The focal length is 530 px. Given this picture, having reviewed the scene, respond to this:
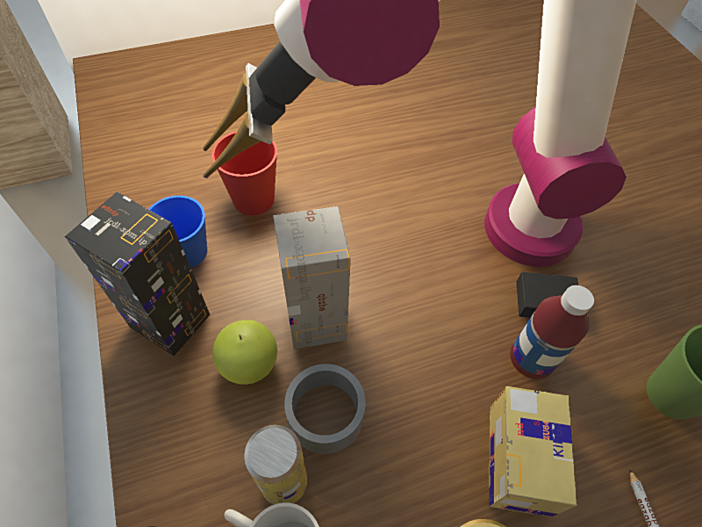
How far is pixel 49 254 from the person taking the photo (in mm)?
1483

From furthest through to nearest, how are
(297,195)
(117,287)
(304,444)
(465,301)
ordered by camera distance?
1. (297,195)
2. (465,301)
3. (304,444)
4. (117,287)

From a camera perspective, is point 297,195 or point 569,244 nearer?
point 569,244

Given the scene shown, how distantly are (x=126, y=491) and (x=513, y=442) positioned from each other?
0.431 meters

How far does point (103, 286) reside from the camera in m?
0.608

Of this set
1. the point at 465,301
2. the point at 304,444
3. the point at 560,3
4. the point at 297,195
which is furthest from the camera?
the point at 297,195

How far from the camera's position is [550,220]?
28.58 inches

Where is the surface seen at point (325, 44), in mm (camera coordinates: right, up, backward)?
(-20, 171, -413)

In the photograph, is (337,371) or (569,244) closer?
(337,371)

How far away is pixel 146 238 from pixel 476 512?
0.465m

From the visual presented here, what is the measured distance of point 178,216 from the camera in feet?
2.468

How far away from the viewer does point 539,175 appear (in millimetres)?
650

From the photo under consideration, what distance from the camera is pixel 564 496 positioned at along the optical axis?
0.530 metres

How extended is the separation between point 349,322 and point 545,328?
9.95 inches

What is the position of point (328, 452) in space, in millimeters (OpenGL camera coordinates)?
(-26, -221, -616)

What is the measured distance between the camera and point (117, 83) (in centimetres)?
97.5

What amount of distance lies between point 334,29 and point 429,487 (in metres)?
0.489

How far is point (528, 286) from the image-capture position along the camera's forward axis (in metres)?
0.721

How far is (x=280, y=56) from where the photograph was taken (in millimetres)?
478

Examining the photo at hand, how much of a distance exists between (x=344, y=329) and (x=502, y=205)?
315mm

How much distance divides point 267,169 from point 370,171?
205 millimetres

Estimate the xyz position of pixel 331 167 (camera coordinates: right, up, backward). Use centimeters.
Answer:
(-3.3, 15.9, -87.3)
